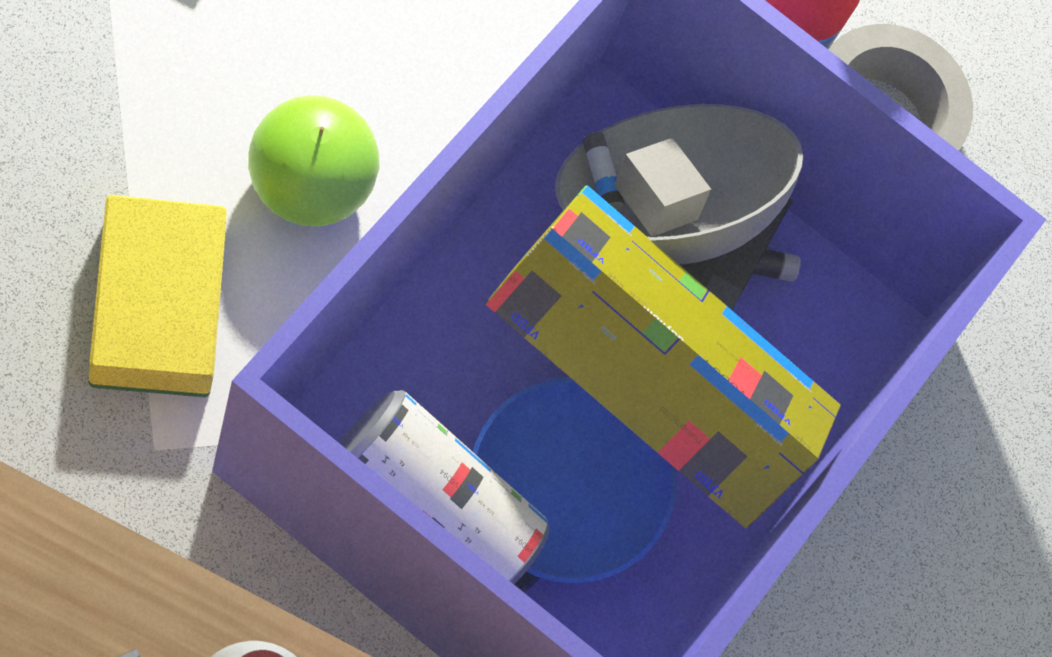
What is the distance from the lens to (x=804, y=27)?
4.807 feet

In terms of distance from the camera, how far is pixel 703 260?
148.7cm

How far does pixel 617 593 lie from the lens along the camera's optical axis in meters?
1.447

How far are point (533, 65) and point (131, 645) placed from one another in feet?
1.438

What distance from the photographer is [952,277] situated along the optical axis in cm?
149.7

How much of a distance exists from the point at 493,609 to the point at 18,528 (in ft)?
0.899

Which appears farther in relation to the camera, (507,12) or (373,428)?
(507,12)

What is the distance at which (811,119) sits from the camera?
1464 mm

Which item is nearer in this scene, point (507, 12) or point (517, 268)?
point (517, 268)

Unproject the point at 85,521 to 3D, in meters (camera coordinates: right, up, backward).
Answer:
(-0.217, -0.095, -1.150)

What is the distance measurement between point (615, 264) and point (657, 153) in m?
0.134

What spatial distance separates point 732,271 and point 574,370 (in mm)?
183

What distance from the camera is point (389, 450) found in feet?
4.314

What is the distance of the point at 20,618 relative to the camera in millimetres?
1127

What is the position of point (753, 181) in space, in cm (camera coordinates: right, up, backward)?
(14.4, 9.3, -147.7)

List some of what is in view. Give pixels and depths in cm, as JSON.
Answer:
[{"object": "block", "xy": [662, 186], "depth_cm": 142.9}, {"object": "sponge", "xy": [158, 296], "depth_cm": 142.1}]

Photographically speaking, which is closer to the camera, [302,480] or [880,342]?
[302,480]

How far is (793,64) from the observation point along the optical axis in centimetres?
143.2
